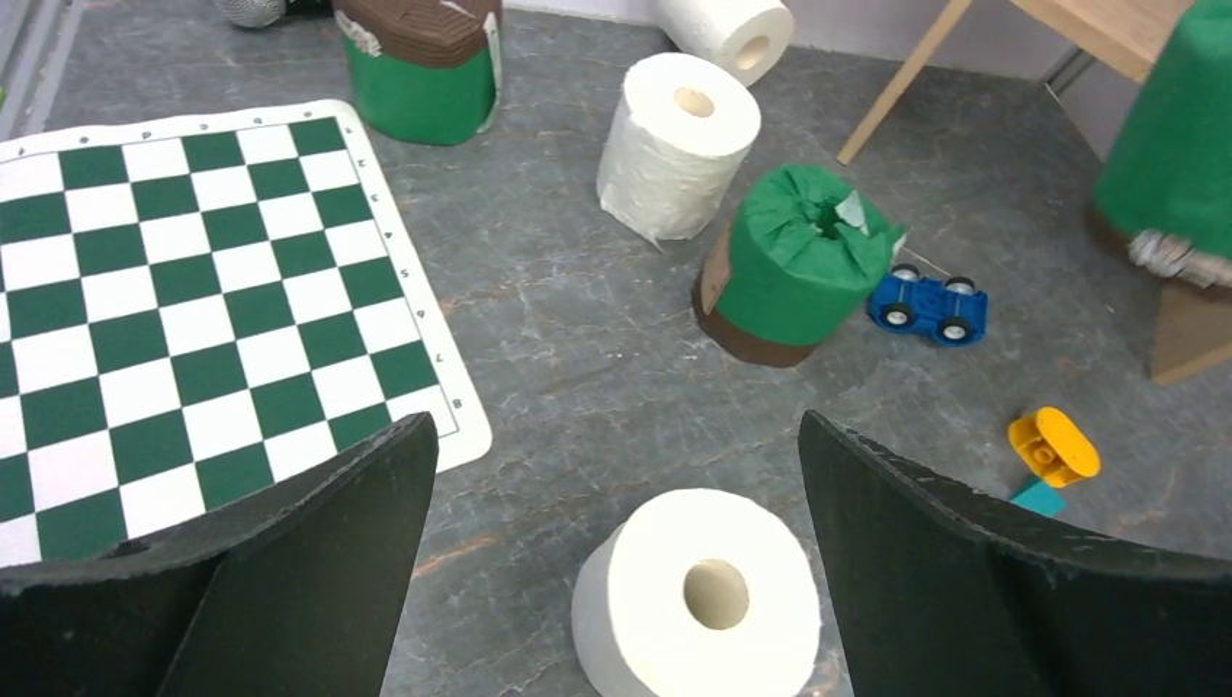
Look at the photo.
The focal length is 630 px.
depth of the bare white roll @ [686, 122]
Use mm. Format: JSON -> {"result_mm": 471}
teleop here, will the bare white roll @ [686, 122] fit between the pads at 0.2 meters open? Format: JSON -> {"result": true}
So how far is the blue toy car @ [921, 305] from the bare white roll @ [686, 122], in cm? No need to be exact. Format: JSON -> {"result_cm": 27}
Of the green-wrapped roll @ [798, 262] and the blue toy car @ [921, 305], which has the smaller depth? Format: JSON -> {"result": "green-wrapped roll"}
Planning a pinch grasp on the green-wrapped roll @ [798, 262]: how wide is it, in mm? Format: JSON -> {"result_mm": 103}
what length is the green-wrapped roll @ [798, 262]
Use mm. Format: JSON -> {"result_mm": 150}
